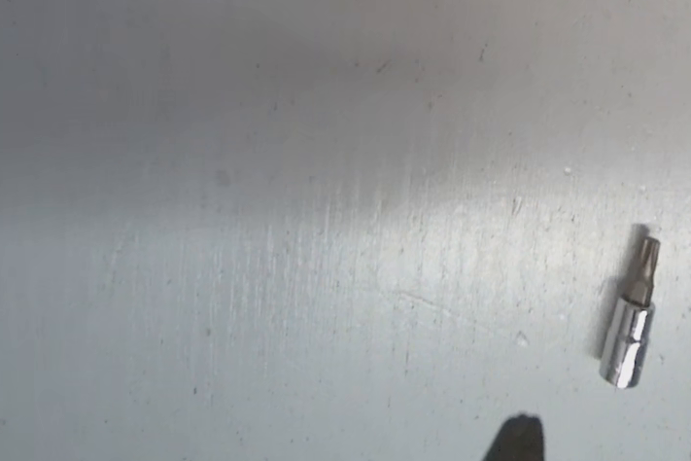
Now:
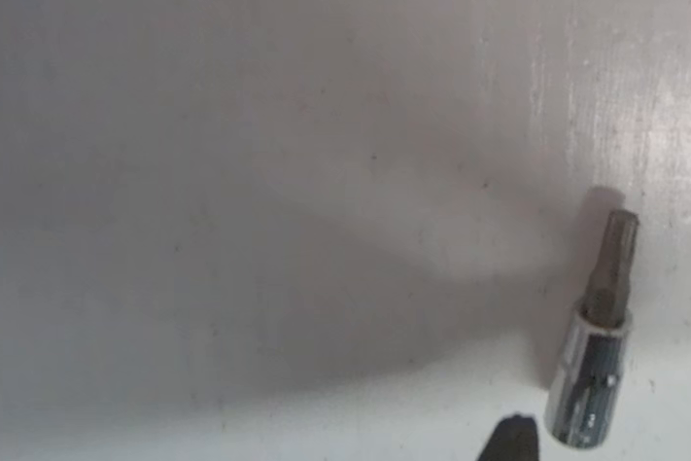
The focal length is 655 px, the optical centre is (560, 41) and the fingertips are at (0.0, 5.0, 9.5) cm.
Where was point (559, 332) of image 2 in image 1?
[608, 313]
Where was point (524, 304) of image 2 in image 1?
[588, 297]
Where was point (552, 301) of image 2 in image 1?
[604, 295]
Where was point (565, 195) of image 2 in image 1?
[616, 228]
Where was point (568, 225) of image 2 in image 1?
[617, 247]
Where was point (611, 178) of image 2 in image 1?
[643, 218]
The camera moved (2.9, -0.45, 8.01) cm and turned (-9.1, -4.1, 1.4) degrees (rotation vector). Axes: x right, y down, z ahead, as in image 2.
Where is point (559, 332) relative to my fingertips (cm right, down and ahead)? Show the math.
Match in image 1: (608, 313)
Lens distortion: small
Corrected for the turn = (608, 313) rotated by (9.1, 4.1, -1.4) degrees = (657, 198)
Shift in y = 198 − 332 = -134 px
Pixels from centre = 198 − 41 = 157 px
Depth = (focal length × move down − pixels from centre × move ahead) ÷ shift = (655 × (-0.45) − 157 × 8.01) ÷ (-134) = (-294.75 − 1257.57) ÷ (-134) = -1552.32 ÷ (-134) = 11.6 cm
Right of the camera ≈ 0.0 cm
Down from the camera ≈ 4.8 cm
Offset = (right, down, depth) − fingertips = (0.0, 4.8, 11.6) − (0.0, 5.0, 9.5) = (0.0, -0.2, 2.1) cm
Between the fingers? no
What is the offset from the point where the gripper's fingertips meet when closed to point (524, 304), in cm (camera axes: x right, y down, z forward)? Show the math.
Match in image 1: (588, 297)
Lens distortion: small, but non-square pixels can throw off triangulation
Depth ≈ 11.0 cm
Right of the camera ≈ -0.6 cm
Down from the camera ≈ 4.1 cm
Offset = (right, down, depth) − fingertips = (-0.6, 4.1, 11.0) − (0.0, 5.0, 9.5) = (-0.6, -0.9, 1.5) cm
Between the fingers? no
